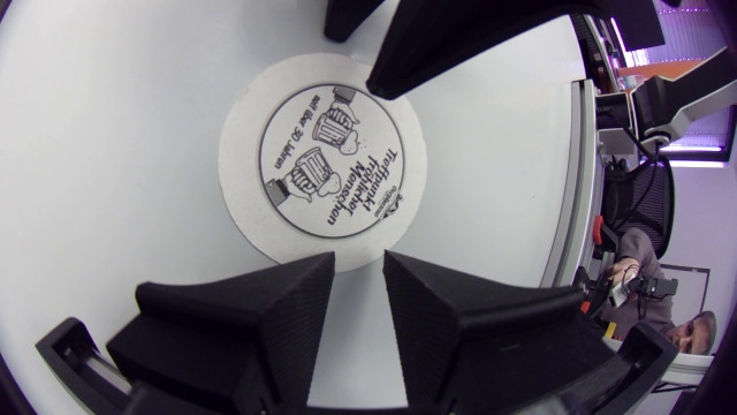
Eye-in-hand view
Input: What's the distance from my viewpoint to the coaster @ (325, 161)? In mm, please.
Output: about 115 mm
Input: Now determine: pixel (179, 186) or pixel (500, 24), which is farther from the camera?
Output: pixel (179, 186)
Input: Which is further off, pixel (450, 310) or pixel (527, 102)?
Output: pixel (527, 102)
